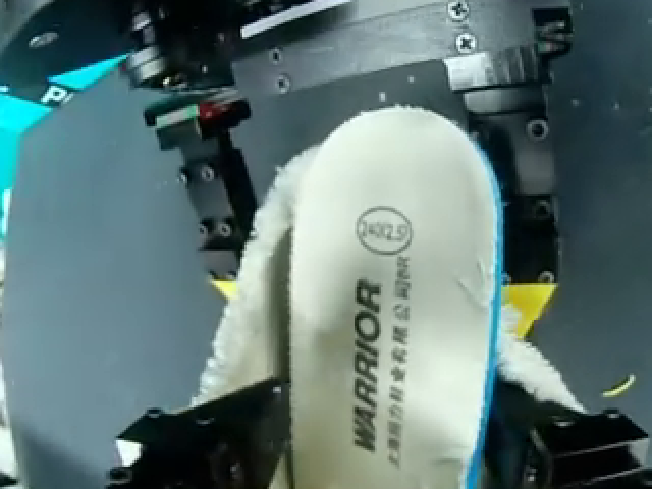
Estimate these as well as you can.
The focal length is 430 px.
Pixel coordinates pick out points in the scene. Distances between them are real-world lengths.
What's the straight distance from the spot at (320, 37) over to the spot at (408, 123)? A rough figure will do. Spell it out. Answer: three centimetres
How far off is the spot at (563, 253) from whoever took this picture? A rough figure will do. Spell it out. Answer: thirteen centimetres
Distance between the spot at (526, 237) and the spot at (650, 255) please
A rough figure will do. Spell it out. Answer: six centimetres
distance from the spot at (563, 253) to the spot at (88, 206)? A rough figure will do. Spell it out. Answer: twenty-seven centimetres
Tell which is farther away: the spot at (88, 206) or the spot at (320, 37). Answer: the spot at (88, 206)
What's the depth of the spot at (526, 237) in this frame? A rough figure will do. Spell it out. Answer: ten centimetres
